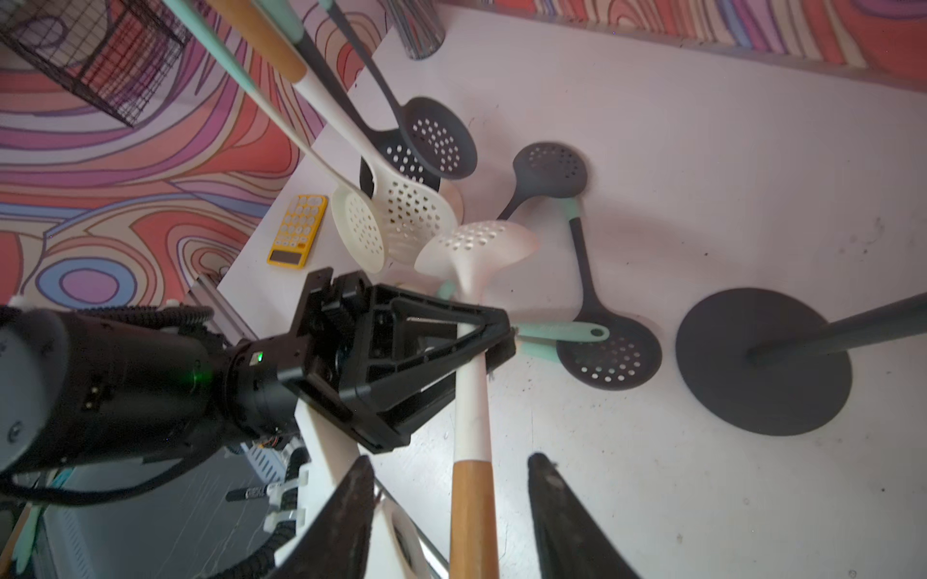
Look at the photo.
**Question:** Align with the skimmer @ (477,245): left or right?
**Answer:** right

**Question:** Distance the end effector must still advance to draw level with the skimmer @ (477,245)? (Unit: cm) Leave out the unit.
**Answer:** 14.0

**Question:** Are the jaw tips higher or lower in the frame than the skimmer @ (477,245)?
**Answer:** lower

